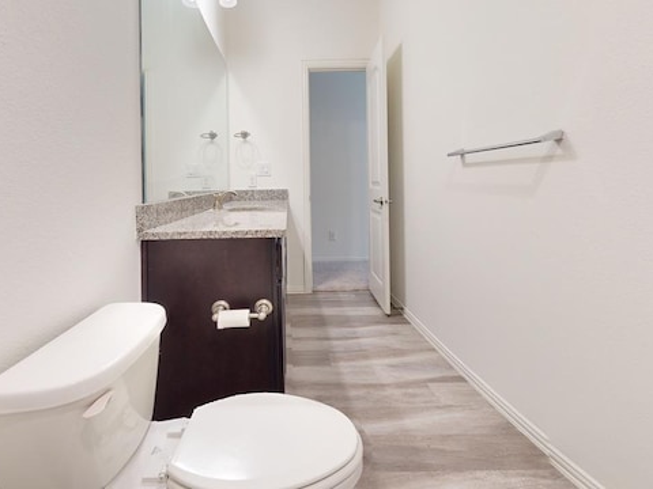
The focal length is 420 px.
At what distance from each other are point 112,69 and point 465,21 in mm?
1659

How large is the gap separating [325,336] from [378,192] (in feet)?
4.16

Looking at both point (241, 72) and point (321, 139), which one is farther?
point (321, 139)

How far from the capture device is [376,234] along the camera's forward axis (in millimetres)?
3520

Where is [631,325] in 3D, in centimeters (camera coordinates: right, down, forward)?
(78, 21, 115)

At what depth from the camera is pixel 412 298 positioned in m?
3.00

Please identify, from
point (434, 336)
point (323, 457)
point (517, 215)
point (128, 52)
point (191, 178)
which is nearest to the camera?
point (323, 457)

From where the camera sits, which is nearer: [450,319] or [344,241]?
[450,319]

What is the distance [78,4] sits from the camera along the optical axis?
94 cm

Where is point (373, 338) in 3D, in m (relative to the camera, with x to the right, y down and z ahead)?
(0.29, 0.61, 2.70)

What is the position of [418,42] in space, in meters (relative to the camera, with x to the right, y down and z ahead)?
(0.58, -1.30, 2.74)

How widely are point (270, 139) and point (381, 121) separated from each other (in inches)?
42.2

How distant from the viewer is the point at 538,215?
1518mm

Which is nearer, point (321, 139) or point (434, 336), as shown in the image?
point (434, 336)

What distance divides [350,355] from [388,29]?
104 inches

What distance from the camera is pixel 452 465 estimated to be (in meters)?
1.46

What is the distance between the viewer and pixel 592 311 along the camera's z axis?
1.28 metres

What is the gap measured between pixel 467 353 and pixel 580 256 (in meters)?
0.94

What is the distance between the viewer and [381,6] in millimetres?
3644

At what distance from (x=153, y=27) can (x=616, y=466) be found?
203 cm

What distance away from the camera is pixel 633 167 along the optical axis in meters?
1.13

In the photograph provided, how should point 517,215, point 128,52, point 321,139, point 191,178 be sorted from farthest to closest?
point 321,139, point 191,178, point 517,215, point 128,52

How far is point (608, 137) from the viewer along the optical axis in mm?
1201
